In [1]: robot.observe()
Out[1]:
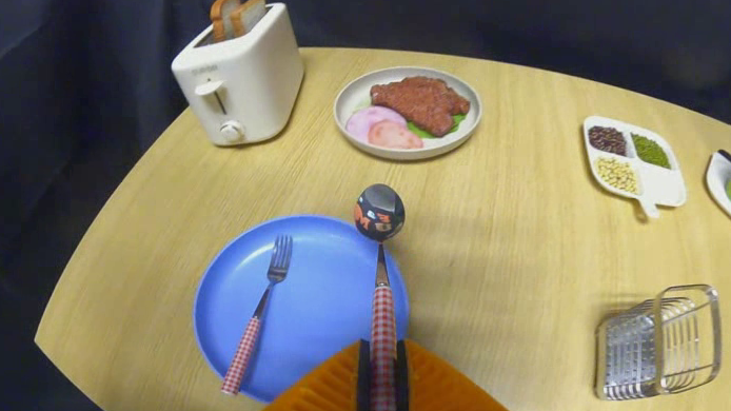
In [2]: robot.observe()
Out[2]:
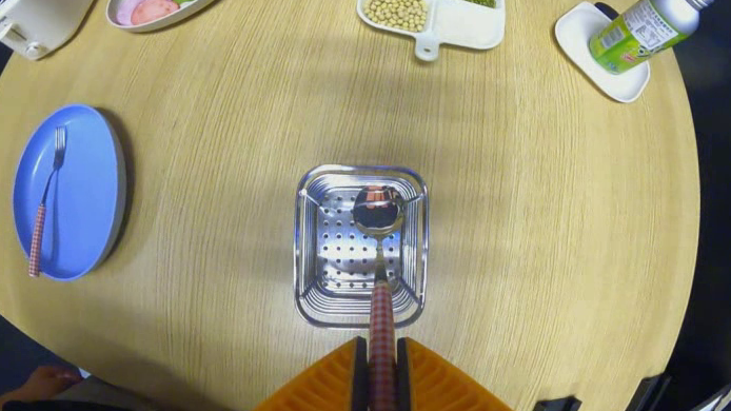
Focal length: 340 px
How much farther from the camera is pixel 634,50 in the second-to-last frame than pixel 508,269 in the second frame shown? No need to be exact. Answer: 165 mm.
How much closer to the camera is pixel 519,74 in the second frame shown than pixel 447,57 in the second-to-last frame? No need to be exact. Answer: 303 mm.
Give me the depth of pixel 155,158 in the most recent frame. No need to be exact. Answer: Approximately 292 mm.
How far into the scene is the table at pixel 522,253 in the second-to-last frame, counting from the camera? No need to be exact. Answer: Approximately 325 mm.
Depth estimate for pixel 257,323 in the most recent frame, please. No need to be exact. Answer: Approximately 278 mm.
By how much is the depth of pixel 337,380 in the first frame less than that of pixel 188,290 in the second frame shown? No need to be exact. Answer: 174 mm.
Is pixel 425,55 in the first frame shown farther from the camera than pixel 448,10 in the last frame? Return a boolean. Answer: True
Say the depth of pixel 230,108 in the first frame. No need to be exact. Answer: Approximately 421 mm.
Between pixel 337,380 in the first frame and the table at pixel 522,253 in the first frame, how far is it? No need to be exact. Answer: Approximately 278 mm.
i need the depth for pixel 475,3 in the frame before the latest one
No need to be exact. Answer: Approximately 534 mm.
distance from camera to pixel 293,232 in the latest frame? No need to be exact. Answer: Approximately 286 mm.
